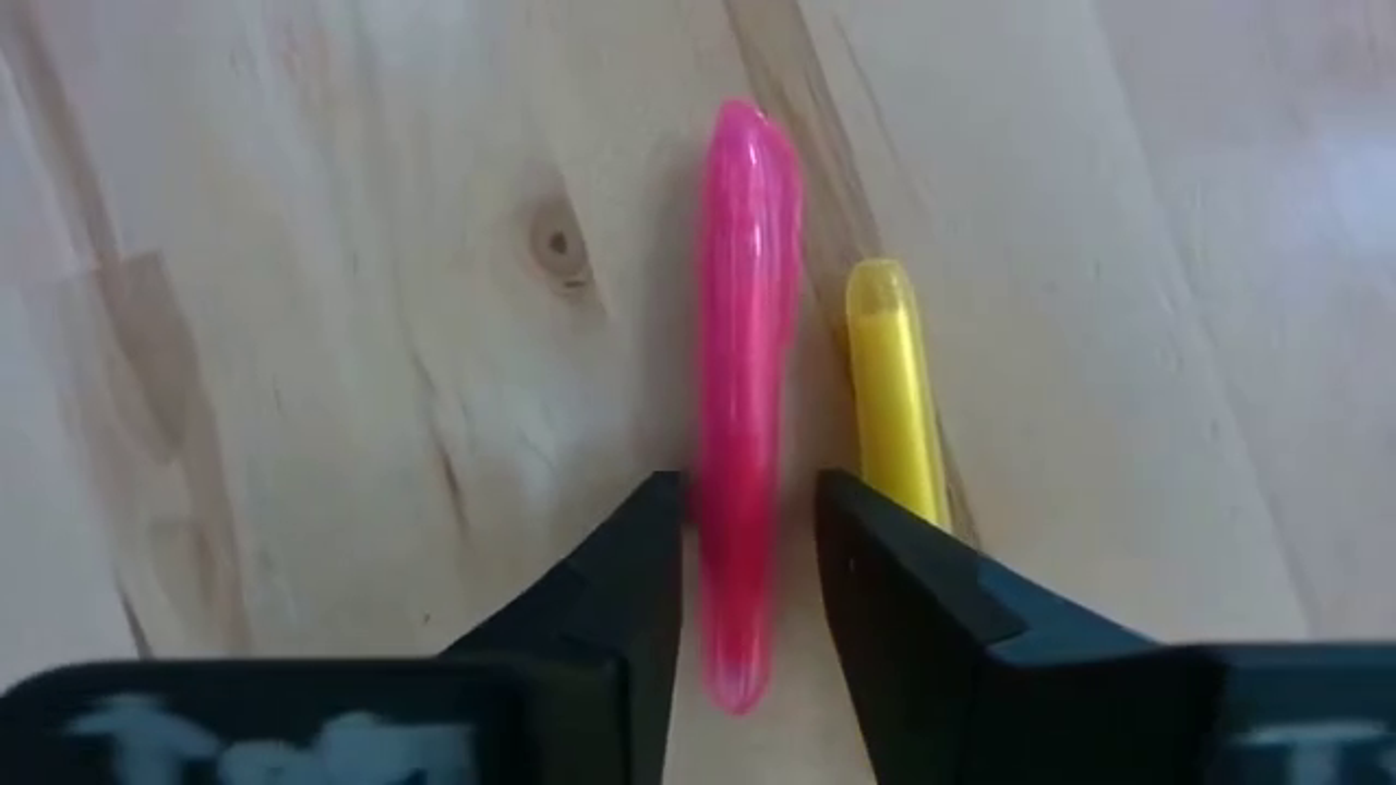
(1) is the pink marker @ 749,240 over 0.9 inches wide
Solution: no
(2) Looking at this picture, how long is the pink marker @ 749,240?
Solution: My estimate is 3.3 inches.
